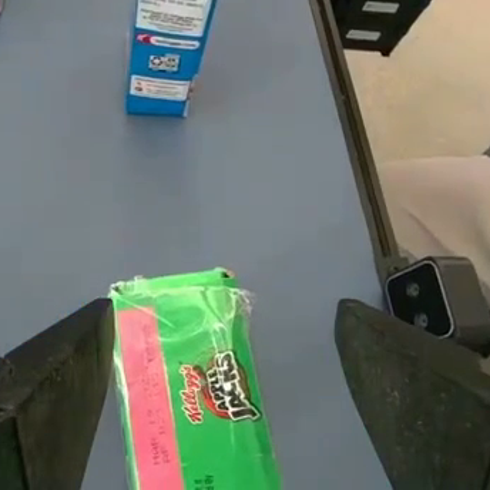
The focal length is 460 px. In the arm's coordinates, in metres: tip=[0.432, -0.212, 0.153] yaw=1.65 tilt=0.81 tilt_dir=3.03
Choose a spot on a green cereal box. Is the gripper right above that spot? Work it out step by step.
Green cereal box: at (198, 439)
Spot straight below the gripper: (201, 344)
Offset right in the image ≈ 0.000 m
Offset up in the image ≈ -0.025 m
Image right, in the arm's axes = (cos(yaw), sin(yaw)) = (cos(1.65), sin(1.65)) = (-0.079, 0.997)
Image up, in the arm's axes = (-sin(yaw), cos(yaw)) = (-0.997, -0.079)
Move = offset right × image right + offset up × image up = 0.000 × (-0.079, 0.997) + (-0.025) × (-0.997, -0.079) = (0.025, 0.002) m
Target = tip + move = (0.432, -0.212) + (0.025, 0.002) = (0.457, -0.210) m
Distance to move = √(0.025² + 0.002²) = 0.025 m
Lined up (within 0.02 m)? 0.025 ≥ 0.02, so no
